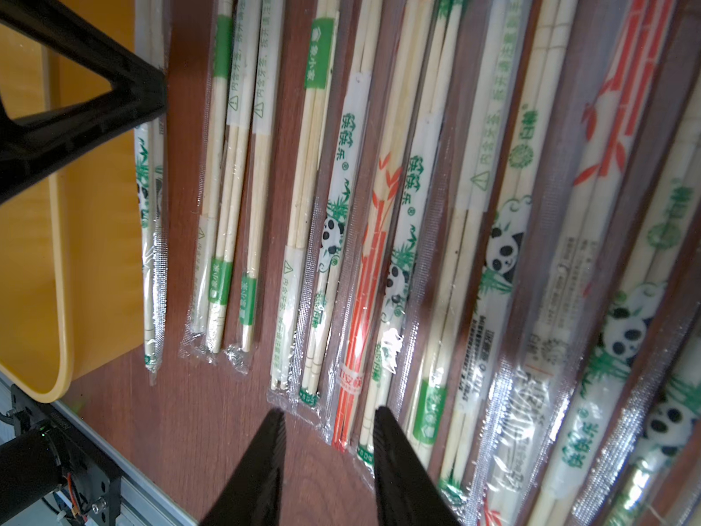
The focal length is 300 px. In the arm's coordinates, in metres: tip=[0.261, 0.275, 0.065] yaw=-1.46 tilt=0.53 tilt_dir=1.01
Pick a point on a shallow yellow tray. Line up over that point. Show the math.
Shallow yellow tray: pixel (26, 256)
Spot straight below the gripper: (381, 361)
Gap right in the image ≈ -0.301 m
Gap up in the image ≈ 0.031 m
Image right, in the arm's axes = (cos(yaw), sin(yaw)) = (cos(-1.46), sin(-1.46)) = (0.111, -0.994)
Image up, in the arm's axes = (-sin(yaw), cos(yaw)) = (0.994, 0.111)
Move = gap right * image right + gap up * image up = -0.301 * (0.111, -0.994) + 0.031 * (0.994, 0.111) = (-0.003, 0.303) m
Goal = tip + move = (0.261, 0.275) + (-0.003, 0.303) = (0.258, 0.578) m
Distance to move = sqrt((-0.003)^2 + 0.303^2) = 0.303 m
Lined up already (within 0.02 m)? 0.303 >= 0.02, so no
